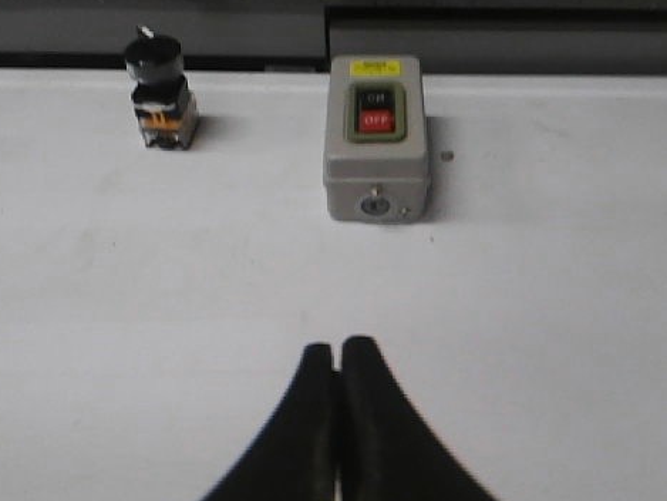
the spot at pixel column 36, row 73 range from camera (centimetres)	52.2
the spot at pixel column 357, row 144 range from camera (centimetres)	38.1
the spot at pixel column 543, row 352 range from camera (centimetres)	34.6
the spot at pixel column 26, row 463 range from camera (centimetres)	31.7
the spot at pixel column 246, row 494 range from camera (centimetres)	7.2
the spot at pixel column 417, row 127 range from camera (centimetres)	38.8
